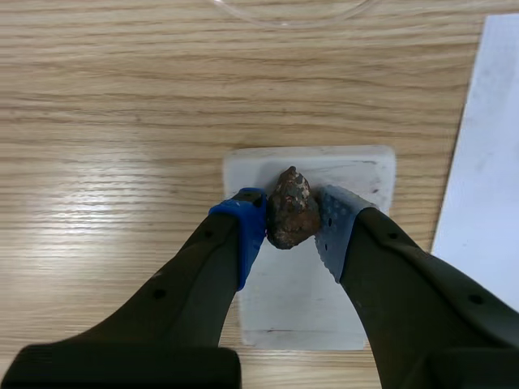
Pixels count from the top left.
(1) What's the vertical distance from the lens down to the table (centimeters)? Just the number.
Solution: 11.4
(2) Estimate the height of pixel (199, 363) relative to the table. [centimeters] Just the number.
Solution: 8.4
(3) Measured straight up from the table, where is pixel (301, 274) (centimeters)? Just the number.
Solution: 1.6
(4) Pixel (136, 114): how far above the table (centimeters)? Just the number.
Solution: 0.0
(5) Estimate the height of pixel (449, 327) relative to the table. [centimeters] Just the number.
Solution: 6.4
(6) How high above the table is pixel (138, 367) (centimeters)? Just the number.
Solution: 8.6
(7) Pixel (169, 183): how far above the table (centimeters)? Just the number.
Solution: 0.0
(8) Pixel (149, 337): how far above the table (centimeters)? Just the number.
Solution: 7.3
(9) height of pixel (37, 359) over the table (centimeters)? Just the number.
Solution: 8.6
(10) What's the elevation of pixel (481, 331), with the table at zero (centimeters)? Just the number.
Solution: 7.0
